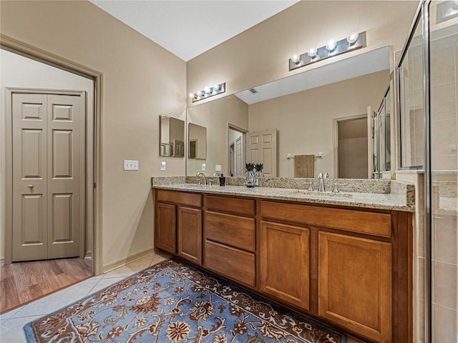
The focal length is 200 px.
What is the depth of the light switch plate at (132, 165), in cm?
232.0
